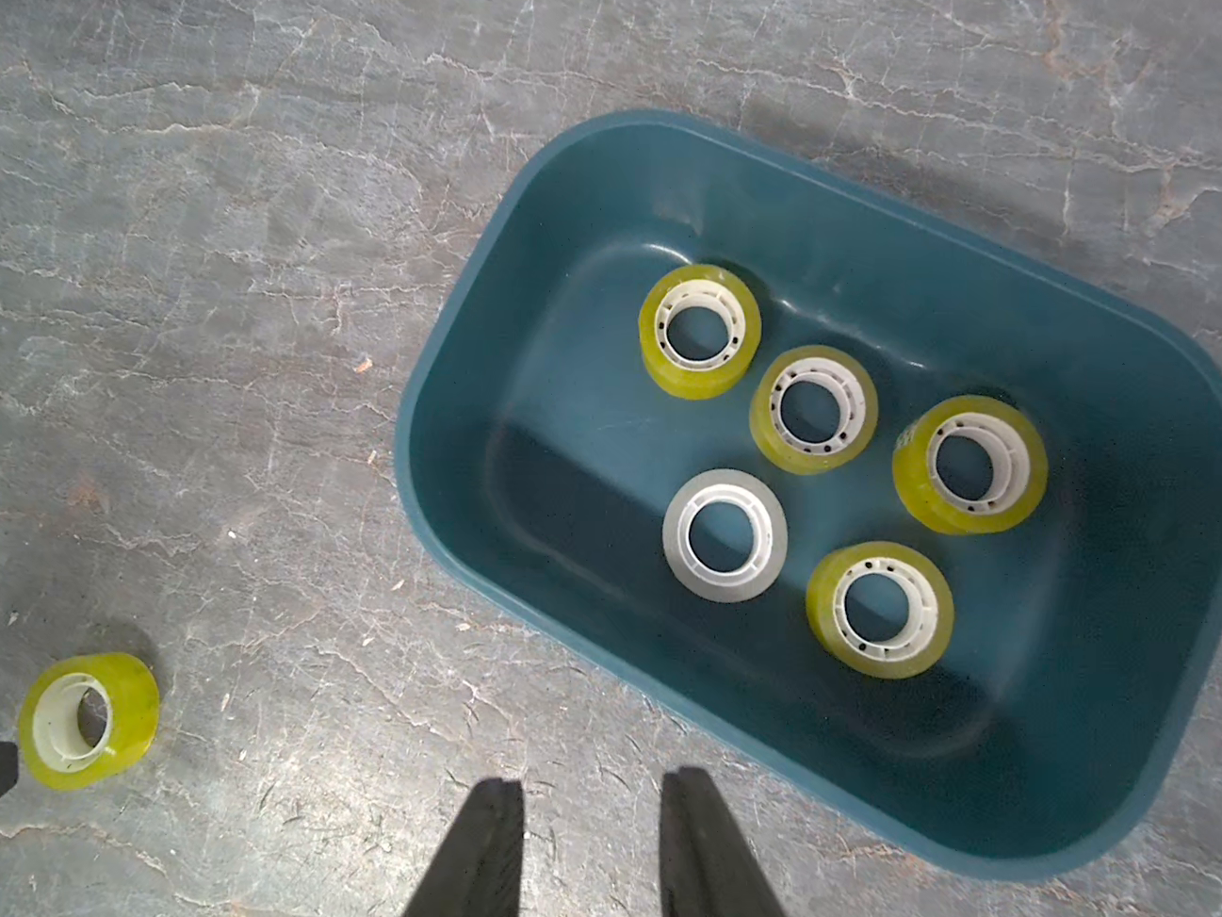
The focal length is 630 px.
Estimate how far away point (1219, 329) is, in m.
0.253
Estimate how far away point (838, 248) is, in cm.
23.5
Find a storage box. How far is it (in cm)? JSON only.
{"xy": [447, 504], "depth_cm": 22.9}
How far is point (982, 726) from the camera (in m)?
0.235
